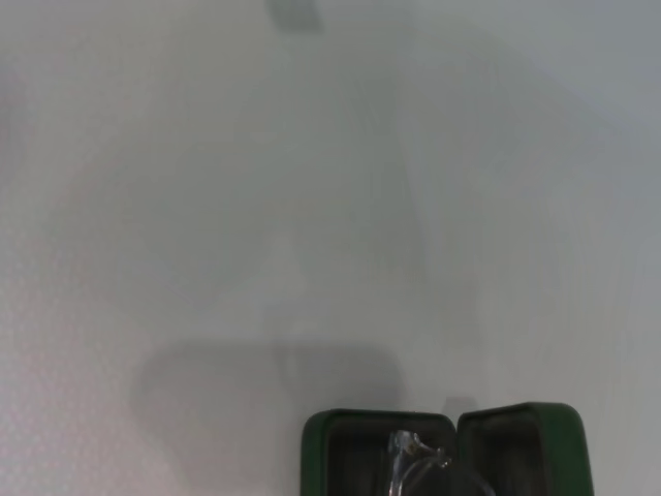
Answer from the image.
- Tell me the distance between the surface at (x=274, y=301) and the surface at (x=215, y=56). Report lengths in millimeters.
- roughly 116 millimeters
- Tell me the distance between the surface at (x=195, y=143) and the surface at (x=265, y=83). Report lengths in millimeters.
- roughly 56 millimeters
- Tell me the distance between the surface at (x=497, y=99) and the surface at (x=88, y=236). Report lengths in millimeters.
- roughly 263 millimeters
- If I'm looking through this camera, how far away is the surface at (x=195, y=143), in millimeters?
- roughly 262 millimeters
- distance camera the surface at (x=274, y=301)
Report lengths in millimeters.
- roughly 263 millimeters
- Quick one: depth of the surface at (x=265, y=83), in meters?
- roughly 0.298 meters
